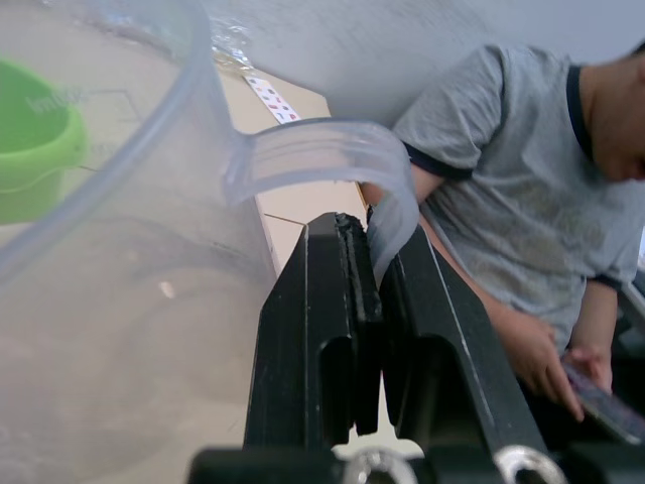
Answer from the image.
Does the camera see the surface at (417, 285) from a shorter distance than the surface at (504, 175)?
yep
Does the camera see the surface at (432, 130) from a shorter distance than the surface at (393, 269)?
nope
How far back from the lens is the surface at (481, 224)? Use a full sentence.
The camera's distance to the surface at (481, 224) comes out to 70.6 centimetres.
